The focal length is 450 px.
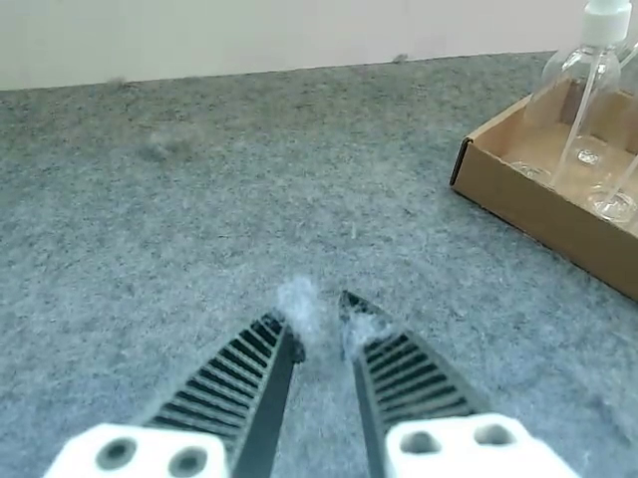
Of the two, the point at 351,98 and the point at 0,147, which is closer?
the point at 0,147

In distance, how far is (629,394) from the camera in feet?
0.711

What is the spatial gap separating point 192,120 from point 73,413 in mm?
235

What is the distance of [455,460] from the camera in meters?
0.071

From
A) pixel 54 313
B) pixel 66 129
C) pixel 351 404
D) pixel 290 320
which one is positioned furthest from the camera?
pixel 66 129

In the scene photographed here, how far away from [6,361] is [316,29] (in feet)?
1.142

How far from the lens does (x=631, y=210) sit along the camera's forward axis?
0.308 m

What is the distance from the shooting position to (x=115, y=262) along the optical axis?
0.837ft

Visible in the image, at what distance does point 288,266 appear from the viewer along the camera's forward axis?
0.260 metres

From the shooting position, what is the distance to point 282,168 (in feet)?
1.058

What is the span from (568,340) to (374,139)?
0.642ft

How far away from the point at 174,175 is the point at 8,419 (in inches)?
6.80

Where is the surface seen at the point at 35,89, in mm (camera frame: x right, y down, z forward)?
(-238, -126, 379)

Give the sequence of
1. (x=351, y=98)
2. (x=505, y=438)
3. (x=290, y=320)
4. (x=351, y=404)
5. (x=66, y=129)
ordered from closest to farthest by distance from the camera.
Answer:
(x=505, y=438)
(x=290, y=320)
(x=351, y=404)
(x=66, y=129)
(x=351, y=98)

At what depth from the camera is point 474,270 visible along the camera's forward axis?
266 mm

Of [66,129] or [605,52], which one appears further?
[66,129]

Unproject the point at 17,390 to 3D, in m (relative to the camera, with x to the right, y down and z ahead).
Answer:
(-0.135, 0.068, 0.202)

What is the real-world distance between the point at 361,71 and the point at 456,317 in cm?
27.9

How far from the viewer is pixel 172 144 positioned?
33.5 cm

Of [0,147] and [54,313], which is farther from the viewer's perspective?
[0,147]

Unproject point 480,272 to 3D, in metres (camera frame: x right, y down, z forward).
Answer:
(0.095, 0.020, 0.265)

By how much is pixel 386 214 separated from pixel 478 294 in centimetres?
7.8

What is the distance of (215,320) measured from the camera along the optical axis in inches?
9.15
